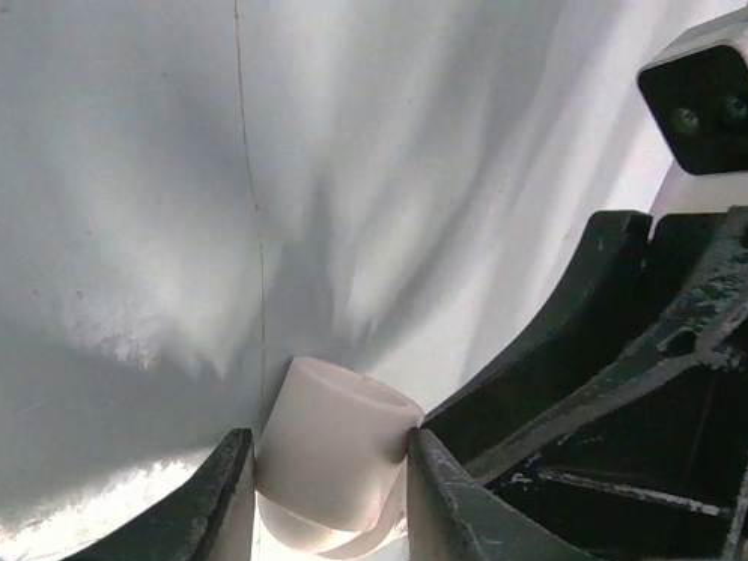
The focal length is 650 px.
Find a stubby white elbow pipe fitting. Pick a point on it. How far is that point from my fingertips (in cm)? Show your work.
Where the fingertips would meet: at (335, 439), depth ~ 14.9 cm
Stubby white elbow pipe fitting: at (334, 436), depth ~ 14.0 cm
Ahead = object depth - fingertip depth = 14.0 - 14.9 = -0.9 cm
Right of the fingertips ~ 0.0 cm
Down from the fingertips ~ -0.2 cm
Distance = sqrt(ahead**2 + right**2 + down**2) = sqrt((-0.9)**2 + 0.0**2 + (-0.2)**2) = 0.9 cm
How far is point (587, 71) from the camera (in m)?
0.219
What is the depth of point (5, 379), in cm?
8.9
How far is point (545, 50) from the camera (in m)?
0.181
